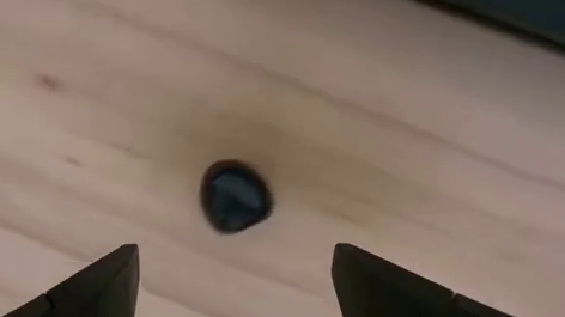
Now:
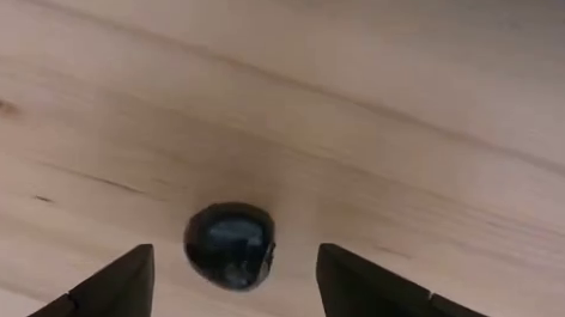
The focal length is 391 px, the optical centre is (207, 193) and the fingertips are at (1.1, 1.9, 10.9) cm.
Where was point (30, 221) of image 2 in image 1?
[61, 180]
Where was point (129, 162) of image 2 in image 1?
[149, 135]
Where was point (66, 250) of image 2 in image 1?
[89, 207]
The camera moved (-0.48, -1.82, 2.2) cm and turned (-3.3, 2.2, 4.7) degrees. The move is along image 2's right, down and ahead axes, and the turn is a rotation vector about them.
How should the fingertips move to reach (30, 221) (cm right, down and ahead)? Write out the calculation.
Match in image 1: (61, 180)
Lens distortion: small
Without the rotation = (61, 180) rotated by (3.3, -2.2, -4.7) degrees = (42, 170)
Parallax in y = 170 − 221 = -51 px
Pixels from centre = 170 − 193 = -23 px
Depth = (focal length × move down − pixels from centre × move ahead) / parallax = (391 × (-1.82) − (-23) × 2.2) / (-51) = (-711.62 − (-50.6)) / (-51) = -661.02 / (-51) = 13.0 cm
Right of the camera = (x − centre x) × depth / focal length = (30 − 207) × 13.0 / 391 = -5.9 cm
Down from the camera = (y − centre y) × depth / focal length = (221 − 193) × 13.0 / 391 = 0.9 cm
From the fingertips = (right, down, depth) − fingertips = (-5.9, 0.9, 13.0) − (1.1, 1.9, 10.9) = (-7.0, -1.0, 2.1) cm
Between the fingers? no
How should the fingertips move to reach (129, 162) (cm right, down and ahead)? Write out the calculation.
Match in image 1: (149, 135)
Lens distortion: small
Without the rotation = (149, 135) rotated by (3.3, -2.2, -4.7) degrees = (127, 117)
Parallax in y = 117 − 162 = -45 px
Pixels from centre = 117 − 193 = -76 px
Depth = (focal length × move down − pixels from centre × move ahead) / parallax = (391 × (-1.82) − (-76) × 2.2) / (-45) = (-711.62 − (-167.2)) / (-45) = -544.42 / (-45) = 12.1 cm
Right of the camera = (x − centre x) × depth / focal length = (129 − 207) × 12.1 / 391 = -2.4 cm
Down from the camera = (y − centre y) × depth / focal length = (162 − 193) × 12.1 / 391 = -1.0 cm
From the fingertips = (right, down, depth) − fingertips = (-2.4, -1.0, 12.1) − (1.1, 1.9, 10.9) = (-3.5, -2.9, 1.2) cm
Between the fingers? no
